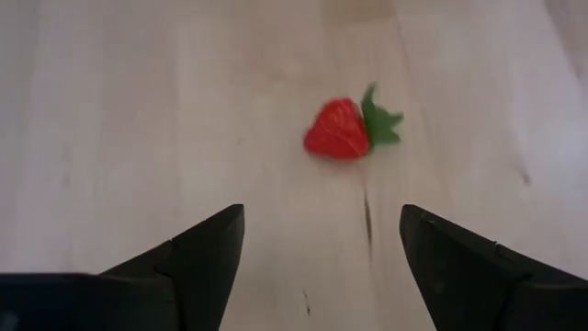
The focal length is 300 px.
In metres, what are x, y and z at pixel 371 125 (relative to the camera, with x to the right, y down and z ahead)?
(0.036, -0.021, 0.142)

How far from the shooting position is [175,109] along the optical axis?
173 millimetres

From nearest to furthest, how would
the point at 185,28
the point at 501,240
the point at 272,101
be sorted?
1. the point at 501,240
2. the point at 272,101
3. the point at 185,28

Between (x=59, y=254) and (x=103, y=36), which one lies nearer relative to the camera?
(x=59, y=254)

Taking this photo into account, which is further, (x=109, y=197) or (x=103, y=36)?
(x=103, y=36)

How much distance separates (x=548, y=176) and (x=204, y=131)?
0.18m

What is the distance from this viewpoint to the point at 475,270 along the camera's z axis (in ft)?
0.22

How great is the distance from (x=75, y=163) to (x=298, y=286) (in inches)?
5.51

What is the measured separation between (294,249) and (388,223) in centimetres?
4.8

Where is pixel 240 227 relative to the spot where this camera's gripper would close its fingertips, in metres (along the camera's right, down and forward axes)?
(-0.030, 0.001, -0.007)

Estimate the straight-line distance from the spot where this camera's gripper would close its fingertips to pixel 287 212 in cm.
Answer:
4.4

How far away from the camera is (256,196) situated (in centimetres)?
15.4

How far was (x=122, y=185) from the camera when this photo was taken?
0.16 metres

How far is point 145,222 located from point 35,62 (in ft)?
0.45

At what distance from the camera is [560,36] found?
0.18 metres

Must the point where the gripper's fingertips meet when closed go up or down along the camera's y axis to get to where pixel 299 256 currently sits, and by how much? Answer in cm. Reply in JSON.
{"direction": "down", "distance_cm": 2.3}

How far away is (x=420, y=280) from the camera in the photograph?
3.61 inches

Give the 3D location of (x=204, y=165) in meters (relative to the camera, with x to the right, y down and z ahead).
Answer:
(-0.050, -0.002, 0.161)

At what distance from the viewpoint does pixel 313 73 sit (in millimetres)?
177

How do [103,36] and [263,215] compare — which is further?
[103,36]

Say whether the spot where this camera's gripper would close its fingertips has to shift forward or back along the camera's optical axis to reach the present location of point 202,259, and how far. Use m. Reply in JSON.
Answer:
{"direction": "back", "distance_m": 0.038}

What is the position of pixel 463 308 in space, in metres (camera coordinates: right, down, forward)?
(0.041, 0.034, 0.072)

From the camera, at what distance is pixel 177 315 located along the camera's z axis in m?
0.06

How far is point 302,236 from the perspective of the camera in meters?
0.15

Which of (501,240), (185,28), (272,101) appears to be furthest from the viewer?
(185,28)

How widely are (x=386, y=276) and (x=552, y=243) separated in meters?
0.08

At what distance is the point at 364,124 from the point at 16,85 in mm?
213
